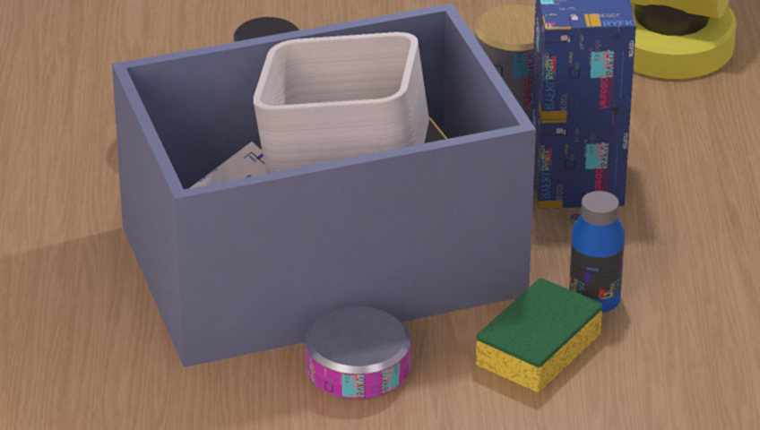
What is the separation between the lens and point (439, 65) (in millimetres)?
2461

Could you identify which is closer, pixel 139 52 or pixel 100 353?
pixel 100 353

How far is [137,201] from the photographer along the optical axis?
93.27 inches

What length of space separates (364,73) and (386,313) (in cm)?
21.4

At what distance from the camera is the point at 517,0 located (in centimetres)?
276.1

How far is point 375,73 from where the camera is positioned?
2.389 meters

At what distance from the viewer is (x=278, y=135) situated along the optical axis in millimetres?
2296

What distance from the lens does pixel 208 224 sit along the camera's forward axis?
7.332 ft

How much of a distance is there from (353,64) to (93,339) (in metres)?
0.316

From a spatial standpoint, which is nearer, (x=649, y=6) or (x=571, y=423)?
(x=571, y=423)

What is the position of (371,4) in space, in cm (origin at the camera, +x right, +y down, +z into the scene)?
(-0.8, -20.3, 275.4)

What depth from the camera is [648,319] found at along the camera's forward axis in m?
2.362

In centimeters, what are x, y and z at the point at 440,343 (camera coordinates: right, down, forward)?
(5.0, 10.6, 233.6)

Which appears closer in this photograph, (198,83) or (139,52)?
(198,83)

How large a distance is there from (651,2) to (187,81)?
0.486 m

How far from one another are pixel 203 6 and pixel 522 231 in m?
0.543

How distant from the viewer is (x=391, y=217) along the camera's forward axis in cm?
229.0
